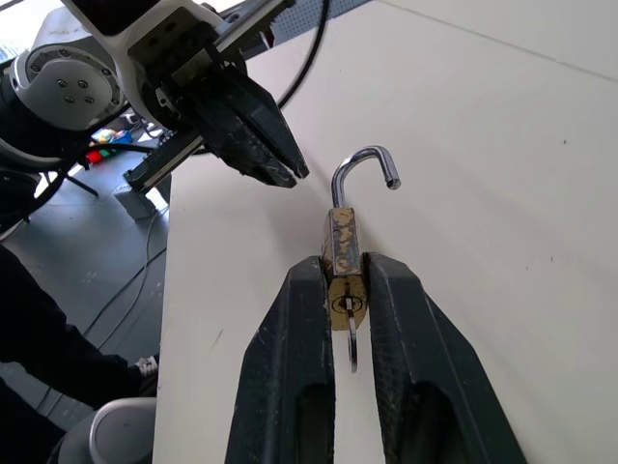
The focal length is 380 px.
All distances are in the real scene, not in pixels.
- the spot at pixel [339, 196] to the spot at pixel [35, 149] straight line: 0.24 metres.
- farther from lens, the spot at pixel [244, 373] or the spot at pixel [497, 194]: The spot at pixel [497, 194].
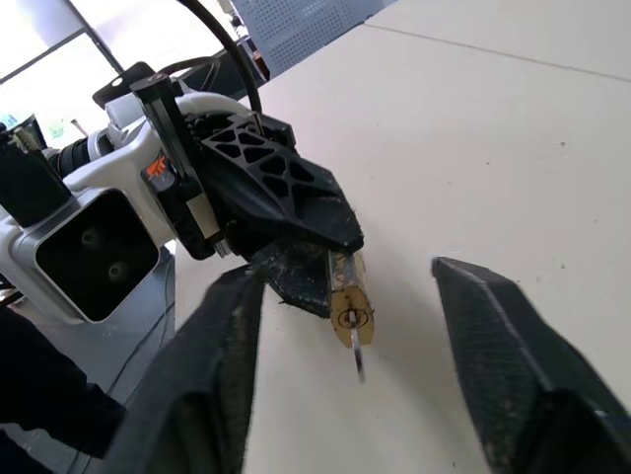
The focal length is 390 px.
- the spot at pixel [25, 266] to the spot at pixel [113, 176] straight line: 0.04 metres.
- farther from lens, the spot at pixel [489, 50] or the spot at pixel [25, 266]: The spot at pixel [489, 50].
